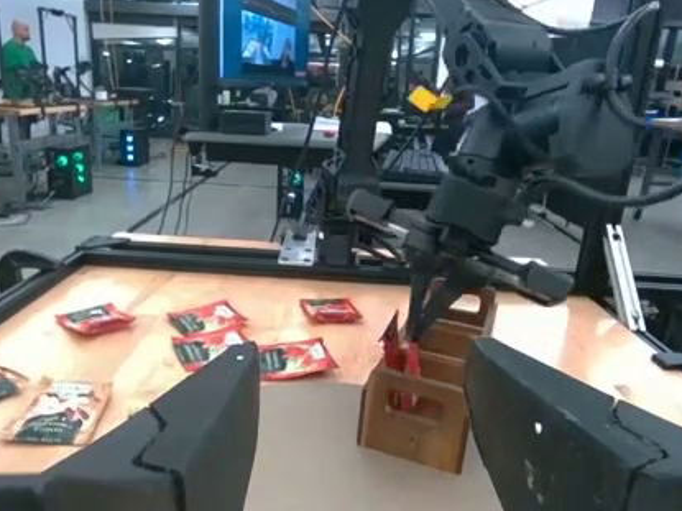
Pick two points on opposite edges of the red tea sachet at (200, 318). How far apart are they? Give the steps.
Physical size ≈ 7.4 cm
Opposite edges: (173, 324), (236, 312)
Size in pixels = sqrt((236 - 173)^2 + (324 - 312)^2) = 64 px
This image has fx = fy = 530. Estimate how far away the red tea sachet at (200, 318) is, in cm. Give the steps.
Distance from the camera = focal length * physical size / size in pixels = 530 * 7.4 / 64 = 61.3 cm
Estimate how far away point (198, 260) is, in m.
0.768
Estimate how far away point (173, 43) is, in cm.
491.4
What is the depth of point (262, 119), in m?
1.270
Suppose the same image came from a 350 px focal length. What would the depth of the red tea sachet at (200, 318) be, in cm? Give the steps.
Distance from the camera = focal length * physical size / size in pixels = 350 * 7.4 / 64 = 40.5 cm
